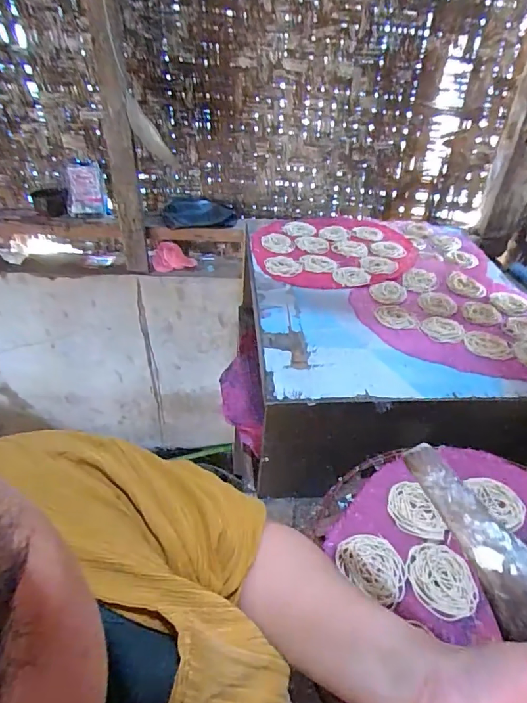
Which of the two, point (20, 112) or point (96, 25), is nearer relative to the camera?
point (96, 25)

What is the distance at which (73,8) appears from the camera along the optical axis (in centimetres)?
97.0

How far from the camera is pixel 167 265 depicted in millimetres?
1287

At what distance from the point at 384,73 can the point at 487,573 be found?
1.208 meters

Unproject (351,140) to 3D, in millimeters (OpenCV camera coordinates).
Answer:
(242, -582, 1239)

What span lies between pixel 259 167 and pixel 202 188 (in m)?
0.174

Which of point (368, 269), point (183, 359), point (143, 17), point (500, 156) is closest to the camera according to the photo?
point (368, 269)

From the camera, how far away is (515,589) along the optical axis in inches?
10.58

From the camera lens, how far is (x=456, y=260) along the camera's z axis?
3.168ft

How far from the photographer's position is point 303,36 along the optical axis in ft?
3.566

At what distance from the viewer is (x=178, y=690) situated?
206 mm

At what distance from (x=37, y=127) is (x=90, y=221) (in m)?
0.257

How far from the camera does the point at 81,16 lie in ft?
3.194

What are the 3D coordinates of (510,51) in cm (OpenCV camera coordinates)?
(60.2, -73.0, 109.2)

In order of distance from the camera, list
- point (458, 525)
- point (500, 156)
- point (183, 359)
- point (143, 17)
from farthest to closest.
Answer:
point (183, 359)
point (500, 156)
point (143, 17)
point (458, 525)

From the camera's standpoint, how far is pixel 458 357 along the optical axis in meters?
0.711

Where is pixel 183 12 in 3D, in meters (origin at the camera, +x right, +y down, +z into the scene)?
(-0.186, -0.787, 1.043)

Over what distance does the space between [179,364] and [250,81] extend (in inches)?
33.19

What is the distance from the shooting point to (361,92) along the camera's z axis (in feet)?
3.786

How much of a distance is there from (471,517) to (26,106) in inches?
50.11

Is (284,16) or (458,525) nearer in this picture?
(458,525)

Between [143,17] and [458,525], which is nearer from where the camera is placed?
[458,525]

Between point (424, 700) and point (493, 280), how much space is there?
83.2cm
